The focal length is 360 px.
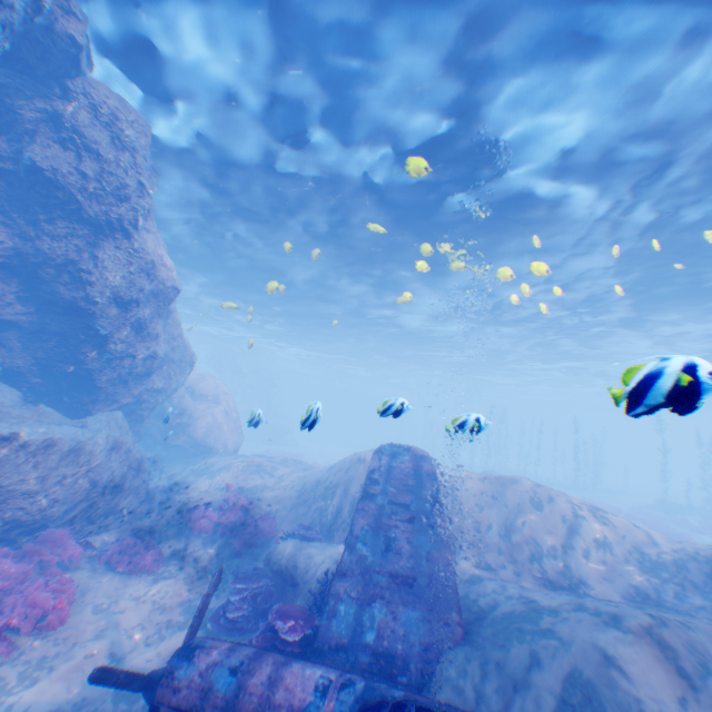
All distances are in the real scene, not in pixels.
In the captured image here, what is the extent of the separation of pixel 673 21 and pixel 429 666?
1261 cm

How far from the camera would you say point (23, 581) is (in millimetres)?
7906

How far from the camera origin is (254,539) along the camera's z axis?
11.2 metres

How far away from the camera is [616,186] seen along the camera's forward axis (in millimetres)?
11281

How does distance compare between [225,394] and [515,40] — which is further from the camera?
[225,394]

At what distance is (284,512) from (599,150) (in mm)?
15022

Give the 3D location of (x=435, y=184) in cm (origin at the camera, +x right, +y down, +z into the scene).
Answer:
(274, -591, 1224)

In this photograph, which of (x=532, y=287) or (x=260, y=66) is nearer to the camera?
(x=260, y=66)

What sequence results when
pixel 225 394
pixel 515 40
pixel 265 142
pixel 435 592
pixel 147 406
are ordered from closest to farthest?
pixel 435 592 → pixel 515 40 → pixel 265 142 → pixel 147 406 → pixel 225 394

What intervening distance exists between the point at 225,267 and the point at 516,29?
18.9 m

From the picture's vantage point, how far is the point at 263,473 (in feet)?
50.8

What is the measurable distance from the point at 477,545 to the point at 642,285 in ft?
53.0

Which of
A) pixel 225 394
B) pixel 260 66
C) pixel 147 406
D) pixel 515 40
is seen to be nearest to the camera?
pixel 515 40

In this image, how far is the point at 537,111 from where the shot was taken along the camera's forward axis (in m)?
9.08

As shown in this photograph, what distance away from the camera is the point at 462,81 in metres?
8.55

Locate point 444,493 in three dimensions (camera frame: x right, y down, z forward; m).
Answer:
(2.76, 4.28, 11.10)

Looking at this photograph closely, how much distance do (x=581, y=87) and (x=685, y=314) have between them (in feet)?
61.3

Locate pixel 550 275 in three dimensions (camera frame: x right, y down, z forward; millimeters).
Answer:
(9713, -4036, 17812)

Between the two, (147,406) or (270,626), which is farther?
(147,406)

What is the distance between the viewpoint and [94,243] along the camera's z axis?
10.1m

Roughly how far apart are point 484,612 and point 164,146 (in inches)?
625

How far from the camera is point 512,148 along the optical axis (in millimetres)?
10328

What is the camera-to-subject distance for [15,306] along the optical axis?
993 cm
